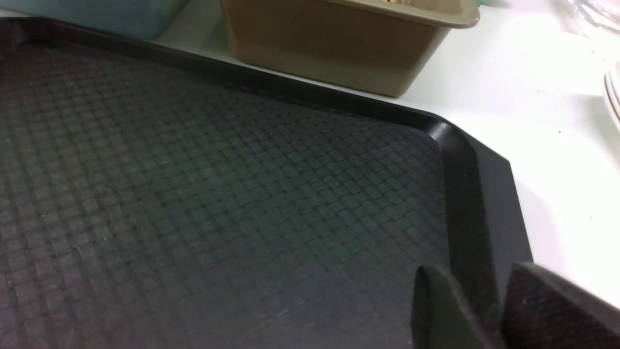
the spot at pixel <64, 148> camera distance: 27.5 cm
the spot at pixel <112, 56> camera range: 35.8 cm
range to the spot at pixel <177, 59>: 36.7 cm
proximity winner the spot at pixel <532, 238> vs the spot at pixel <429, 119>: the spot at pixel <532, 238>
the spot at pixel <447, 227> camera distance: 28.6 cm
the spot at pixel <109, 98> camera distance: 31.9 cm
